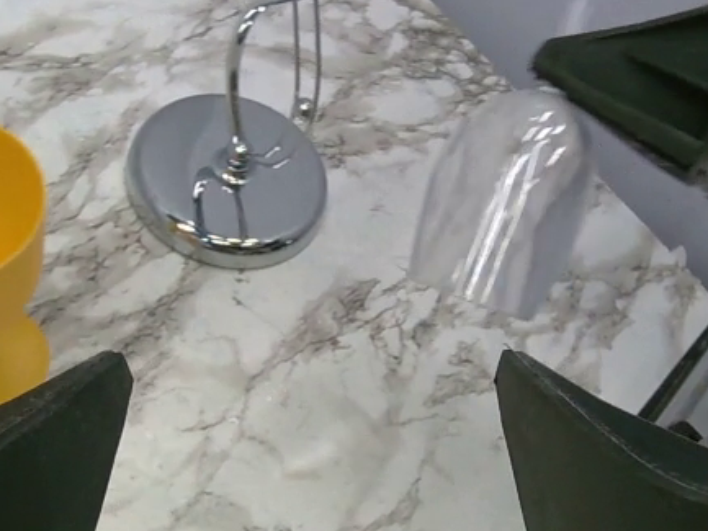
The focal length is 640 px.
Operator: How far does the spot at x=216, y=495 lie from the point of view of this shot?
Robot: 14.4 in
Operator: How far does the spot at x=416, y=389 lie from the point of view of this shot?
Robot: 17.7 in
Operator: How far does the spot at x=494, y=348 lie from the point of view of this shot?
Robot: 19.4 in
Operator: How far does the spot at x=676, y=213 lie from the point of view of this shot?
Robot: 25.9 in
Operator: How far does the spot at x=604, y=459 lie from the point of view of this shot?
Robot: 3.6 in
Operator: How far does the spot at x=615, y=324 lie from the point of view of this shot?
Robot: 21.8 in
